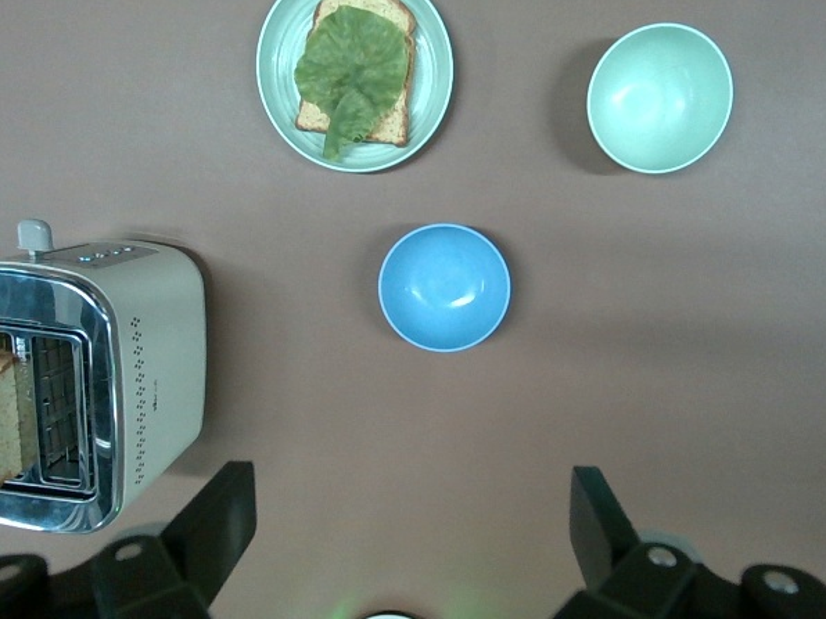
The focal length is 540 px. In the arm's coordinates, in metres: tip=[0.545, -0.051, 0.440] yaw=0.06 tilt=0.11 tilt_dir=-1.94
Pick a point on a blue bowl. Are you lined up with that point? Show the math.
Blue bowl: pixel (445, 280)
Spot straight below the gripper: (456, 276)
Offset right in the image ≈ -0.012 m
Offset up in the image ≈ -0.004 m
Image right, in the arm's axes = (cos(yaw), sin(yaw)) = (cos(0.06), sin(0.06)) = (0.998, 0.060)
Image up, in the arm's axes = (-sin(yaw), cos(yaw)) = (-0.060, 0.998)
Move = offset right × image right + offset up × image up = -0.012 × (0.998, 0.060) + (-0.004) × (-0.060, 0.998) = (-0.012, -0.005) m
New position = tip + move = (0.545, -0.051) + (-0.012, -0.005) = (0.533, -0.056) m
Length of the move = √((-0.012)² + (-0.005)²) = 0.013 m
Lined up (within 0.02 m)? 0.013 < 0.02, so yes
